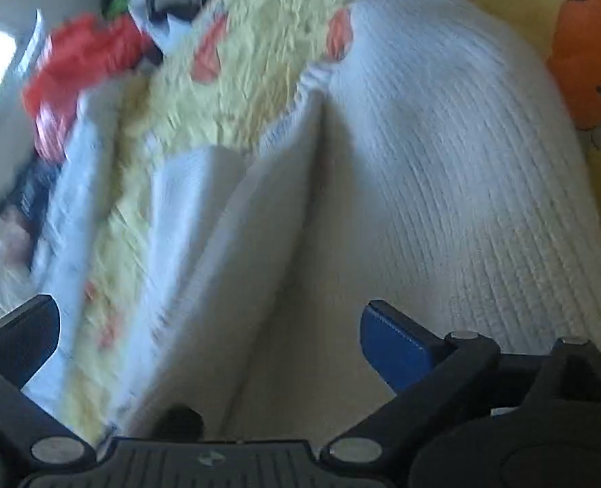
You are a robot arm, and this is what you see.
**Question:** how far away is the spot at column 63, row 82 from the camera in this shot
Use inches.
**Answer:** 40.6 inches.

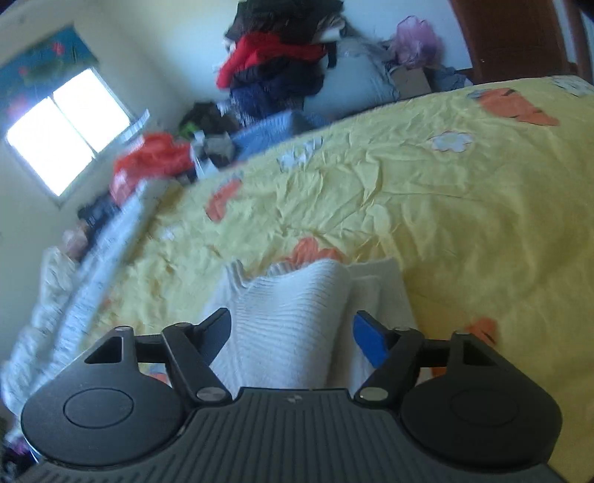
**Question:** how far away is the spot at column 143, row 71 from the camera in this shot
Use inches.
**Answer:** 79.3 inches.

